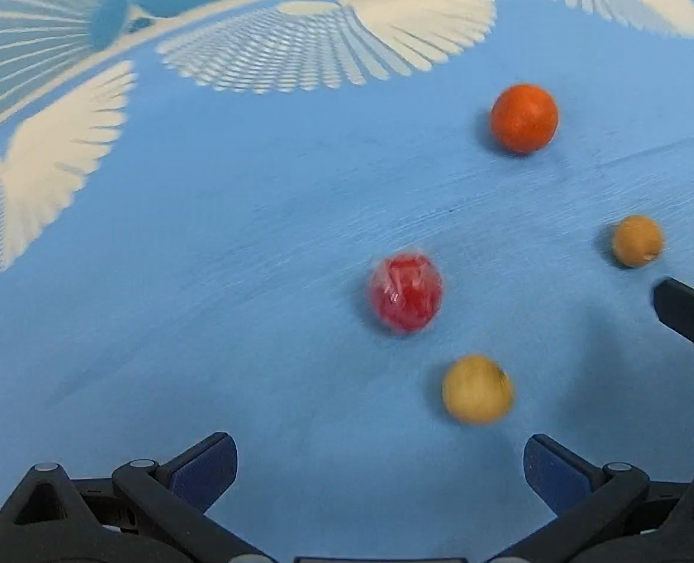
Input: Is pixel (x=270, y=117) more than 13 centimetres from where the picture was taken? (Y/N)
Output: Y.
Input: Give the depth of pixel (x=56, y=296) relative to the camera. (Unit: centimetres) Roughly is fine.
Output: 21
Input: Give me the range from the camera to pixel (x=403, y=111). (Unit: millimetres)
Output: 232
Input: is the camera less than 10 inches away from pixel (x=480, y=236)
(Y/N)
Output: Y.
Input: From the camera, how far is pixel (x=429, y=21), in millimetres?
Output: 277
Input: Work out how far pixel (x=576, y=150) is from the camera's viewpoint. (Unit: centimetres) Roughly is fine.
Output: 21
